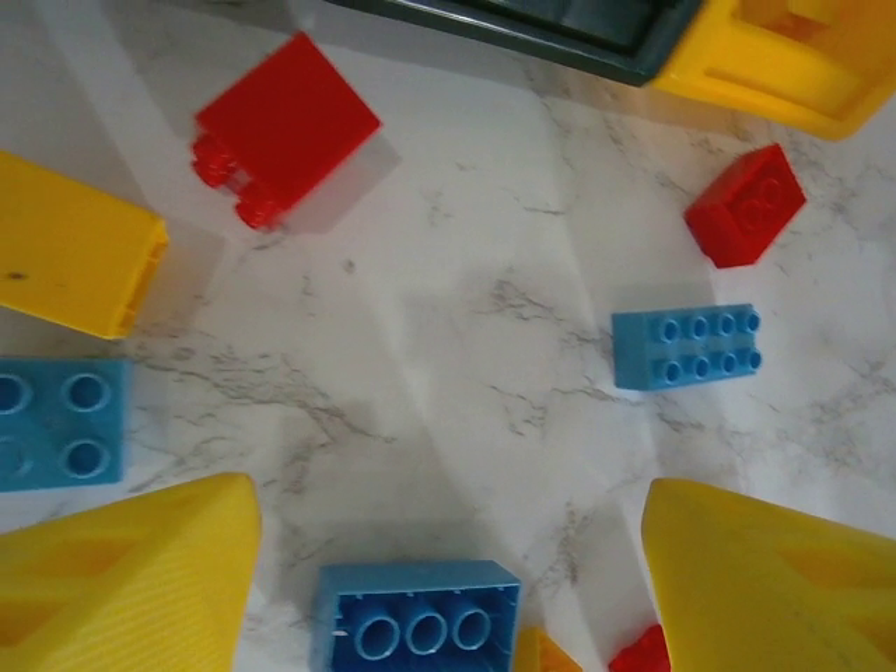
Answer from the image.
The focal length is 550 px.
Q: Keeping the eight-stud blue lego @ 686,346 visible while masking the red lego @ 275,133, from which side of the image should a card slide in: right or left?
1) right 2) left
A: 2
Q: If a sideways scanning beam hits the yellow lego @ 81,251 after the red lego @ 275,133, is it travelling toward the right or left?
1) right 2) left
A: 2
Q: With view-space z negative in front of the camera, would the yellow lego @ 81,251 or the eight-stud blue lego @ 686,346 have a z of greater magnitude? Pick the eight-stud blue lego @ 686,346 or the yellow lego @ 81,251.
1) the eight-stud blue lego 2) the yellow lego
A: 1
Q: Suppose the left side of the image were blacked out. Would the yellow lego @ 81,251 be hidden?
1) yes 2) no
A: 1
